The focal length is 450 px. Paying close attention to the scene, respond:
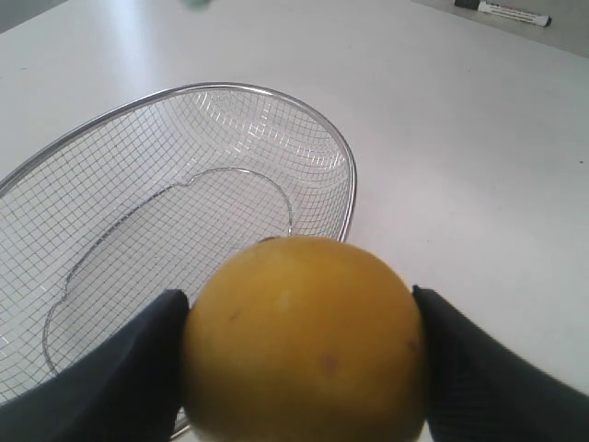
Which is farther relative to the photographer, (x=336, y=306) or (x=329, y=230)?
(x=329, y=230)

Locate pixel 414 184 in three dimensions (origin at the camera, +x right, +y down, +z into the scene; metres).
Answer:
(0.113, -0.015, 0.419)

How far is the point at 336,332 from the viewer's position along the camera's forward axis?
0.09m

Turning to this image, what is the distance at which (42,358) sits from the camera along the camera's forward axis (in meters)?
0.29

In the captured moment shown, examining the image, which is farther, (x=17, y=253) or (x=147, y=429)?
(x=17, y=253)

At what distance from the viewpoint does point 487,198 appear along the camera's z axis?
41.3 cm

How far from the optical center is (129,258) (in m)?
0.34

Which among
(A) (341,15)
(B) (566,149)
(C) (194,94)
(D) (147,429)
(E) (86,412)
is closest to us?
(E) (86,412)

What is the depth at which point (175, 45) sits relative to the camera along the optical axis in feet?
1.85

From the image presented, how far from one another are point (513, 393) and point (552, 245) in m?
0.36

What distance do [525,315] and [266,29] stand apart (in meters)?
0.46

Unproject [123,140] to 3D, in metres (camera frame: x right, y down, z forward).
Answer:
(-0.138, -0.049, 0.373)

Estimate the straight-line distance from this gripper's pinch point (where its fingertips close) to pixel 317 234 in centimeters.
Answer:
23.3

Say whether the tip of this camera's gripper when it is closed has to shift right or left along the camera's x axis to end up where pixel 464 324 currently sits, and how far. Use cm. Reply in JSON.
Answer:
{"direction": "right", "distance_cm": 3.4}

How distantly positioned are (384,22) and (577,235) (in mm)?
387

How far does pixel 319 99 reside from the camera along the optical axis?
1.641 ft

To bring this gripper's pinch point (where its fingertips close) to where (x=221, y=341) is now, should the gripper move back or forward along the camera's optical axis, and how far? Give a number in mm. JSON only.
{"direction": "back", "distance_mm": 27}

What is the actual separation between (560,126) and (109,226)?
0.46 meters

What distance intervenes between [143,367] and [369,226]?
12.21 inches

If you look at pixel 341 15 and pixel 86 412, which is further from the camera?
pixel 341 15

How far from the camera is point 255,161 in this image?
0.41 m

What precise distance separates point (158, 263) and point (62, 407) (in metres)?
0.28

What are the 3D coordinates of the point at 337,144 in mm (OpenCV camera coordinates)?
(35, -45, 357)

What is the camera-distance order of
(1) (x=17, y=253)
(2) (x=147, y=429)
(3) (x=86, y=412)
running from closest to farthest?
(3) (x=86, y=412) → (2) (x=147, y=429) → (1) (x=17, y=253)

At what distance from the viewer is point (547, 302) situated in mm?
342

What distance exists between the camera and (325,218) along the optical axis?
348mm

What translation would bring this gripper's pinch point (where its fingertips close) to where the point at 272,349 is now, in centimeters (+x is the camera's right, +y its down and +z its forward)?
(-0.5, -0.3, -3.2)
